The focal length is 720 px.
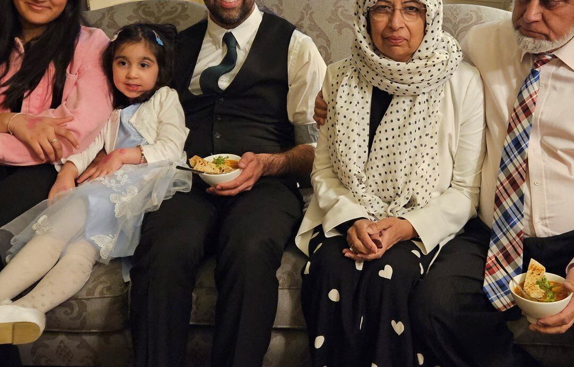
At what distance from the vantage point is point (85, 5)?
2499mm

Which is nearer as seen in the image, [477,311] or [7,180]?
[477,311]

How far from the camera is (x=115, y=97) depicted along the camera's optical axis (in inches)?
86.8

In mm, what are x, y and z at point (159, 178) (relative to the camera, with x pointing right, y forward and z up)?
(-331, 1952, 12)

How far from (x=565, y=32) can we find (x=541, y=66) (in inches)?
4.0

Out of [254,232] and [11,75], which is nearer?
[254,232]

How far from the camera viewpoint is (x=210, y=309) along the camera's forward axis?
1793 mm

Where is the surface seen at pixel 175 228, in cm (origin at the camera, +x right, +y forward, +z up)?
(-27, 180, -11)

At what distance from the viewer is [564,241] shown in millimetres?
1654

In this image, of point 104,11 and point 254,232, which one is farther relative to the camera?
point 104,11

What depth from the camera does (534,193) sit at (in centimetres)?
167

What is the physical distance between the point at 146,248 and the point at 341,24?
1048 mm

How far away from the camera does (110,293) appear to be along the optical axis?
182 cm

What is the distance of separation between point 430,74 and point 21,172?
115 centimetres

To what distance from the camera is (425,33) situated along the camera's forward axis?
1.68m

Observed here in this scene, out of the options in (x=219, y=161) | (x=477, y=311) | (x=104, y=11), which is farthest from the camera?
(x=104, y=11)

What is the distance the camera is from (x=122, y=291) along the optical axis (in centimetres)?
182

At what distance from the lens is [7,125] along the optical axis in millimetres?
2085

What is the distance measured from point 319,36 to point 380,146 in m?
0.75

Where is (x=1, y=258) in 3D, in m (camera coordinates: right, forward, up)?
(-0.71, 1.90, -0.19)

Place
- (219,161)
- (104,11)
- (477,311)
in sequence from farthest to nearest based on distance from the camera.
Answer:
(104,11), (219,161), (477,311)

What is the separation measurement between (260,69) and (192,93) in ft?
0.76

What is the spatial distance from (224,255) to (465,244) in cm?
59
